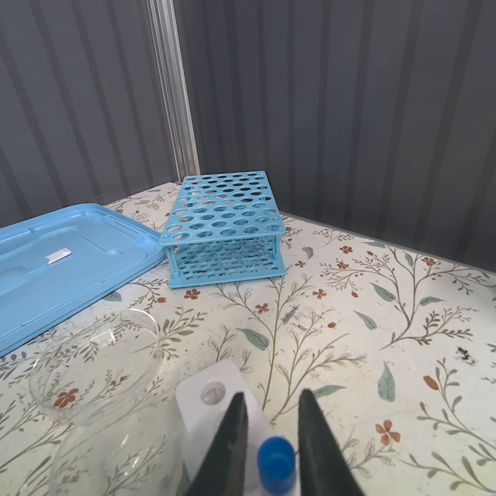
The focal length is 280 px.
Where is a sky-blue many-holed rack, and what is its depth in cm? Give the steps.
Location: (222, 233)
Edges: (161, 234), (282, 221)
Apparent size = √((282 - 161)² + (234 - 221)²) = 122 px
Actual size ≈ 12.7 cm
Distance = focal length · actual size / apparent size = 280 · 12.7 / 122 = 29.1 cm
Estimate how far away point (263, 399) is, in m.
0.201
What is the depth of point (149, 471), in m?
0.167
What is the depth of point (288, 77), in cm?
43.9
